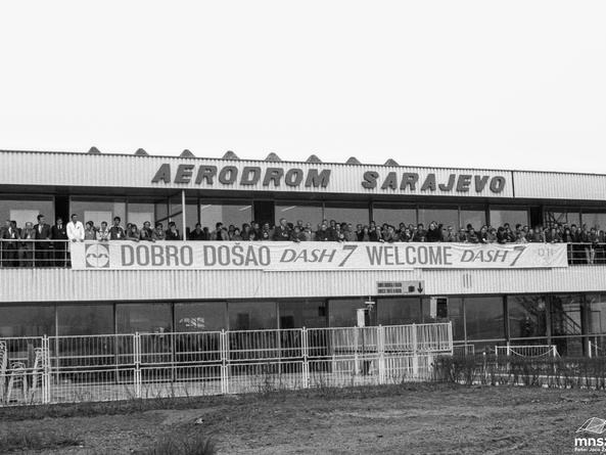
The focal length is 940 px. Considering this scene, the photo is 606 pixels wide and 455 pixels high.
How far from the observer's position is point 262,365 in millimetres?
27065

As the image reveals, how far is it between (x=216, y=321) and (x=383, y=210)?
28.1ft

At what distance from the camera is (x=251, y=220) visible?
34.8 m

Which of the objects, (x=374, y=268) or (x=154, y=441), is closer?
(x=154, y=441)

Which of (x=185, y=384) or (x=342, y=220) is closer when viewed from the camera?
(x=185, y=384)

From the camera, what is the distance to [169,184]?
31.8m

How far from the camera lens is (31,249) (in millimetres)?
29386

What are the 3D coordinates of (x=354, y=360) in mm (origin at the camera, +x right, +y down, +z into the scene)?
(1519, 3951, 27898)

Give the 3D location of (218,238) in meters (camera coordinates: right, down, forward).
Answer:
(-2.92, 0.39, 32.24)

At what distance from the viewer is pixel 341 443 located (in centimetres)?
1532

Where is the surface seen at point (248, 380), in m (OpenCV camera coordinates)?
(-1.52, 4.29, 26.20)

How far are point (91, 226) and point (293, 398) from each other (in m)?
10.4

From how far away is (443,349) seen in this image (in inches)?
1145

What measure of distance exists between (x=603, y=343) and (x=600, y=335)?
0.31 m

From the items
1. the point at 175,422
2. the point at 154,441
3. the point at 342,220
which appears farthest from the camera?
the point at 342,220

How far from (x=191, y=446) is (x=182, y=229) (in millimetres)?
20559

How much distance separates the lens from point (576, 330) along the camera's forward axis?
3869 cm

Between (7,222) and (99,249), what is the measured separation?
3305 millimetres

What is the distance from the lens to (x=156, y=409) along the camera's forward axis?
22.2m

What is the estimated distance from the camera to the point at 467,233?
3562 centimetres

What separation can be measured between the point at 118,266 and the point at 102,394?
587 centimetres

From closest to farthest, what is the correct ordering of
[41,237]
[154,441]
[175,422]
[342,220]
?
[154,441], [175,422], [41,237], [342,220]
